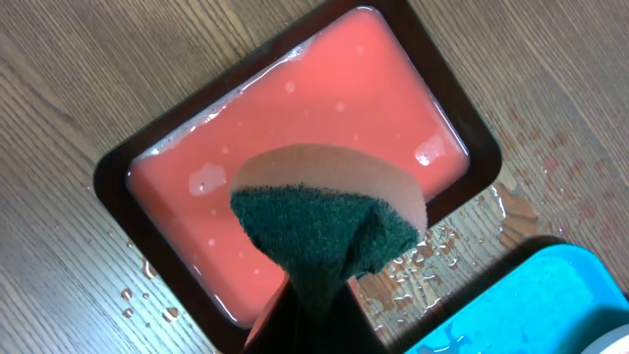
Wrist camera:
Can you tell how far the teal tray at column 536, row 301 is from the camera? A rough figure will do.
Around 12 in.

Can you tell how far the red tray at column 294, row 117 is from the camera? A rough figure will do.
Around 11 in.

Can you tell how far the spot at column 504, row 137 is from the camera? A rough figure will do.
Around 12 in.

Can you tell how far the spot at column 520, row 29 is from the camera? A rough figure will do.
Around 11 in.

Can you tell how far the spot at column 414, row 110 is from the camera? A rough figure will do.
Around 11 in.

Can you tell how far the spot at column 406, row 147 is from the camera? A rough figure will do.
Around 11 in.

